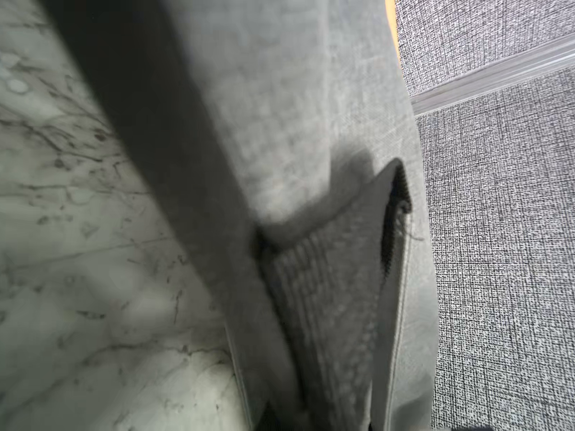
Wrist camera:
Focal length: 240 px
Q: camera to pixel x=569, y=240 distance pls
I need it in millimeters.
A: 370mm
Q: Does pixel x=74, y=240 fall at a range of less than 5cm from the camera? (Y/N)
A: N
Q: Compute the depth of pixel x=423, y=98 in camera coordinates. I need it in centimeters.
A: 58.1cm
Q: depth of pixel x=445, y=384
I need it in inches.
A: 15.9in
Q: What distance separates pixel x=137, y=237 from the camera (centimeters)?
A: 9.8cm
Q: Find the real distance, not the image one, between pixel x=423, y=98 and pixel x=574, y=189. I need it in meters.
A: 0.335m
